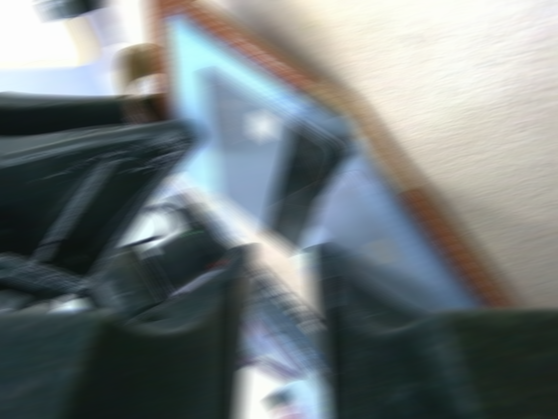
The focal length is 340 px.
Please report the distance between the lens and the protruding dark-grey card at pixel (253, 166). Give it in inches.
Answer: 5.4 in
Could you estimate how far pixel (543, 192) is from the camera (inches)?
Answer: 2.7 in
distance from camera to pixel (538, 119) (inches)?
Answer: 2.5 in
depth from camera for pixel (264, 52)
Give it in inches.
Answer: 3.9 in
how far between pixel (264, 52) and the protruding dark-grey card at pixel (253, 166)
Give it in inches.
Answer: 1.9 in
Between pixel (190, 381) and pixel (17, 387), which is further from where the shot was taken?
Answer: pixel (190, 381)
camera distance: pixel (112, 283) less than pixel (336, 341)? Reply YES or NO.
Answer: NO
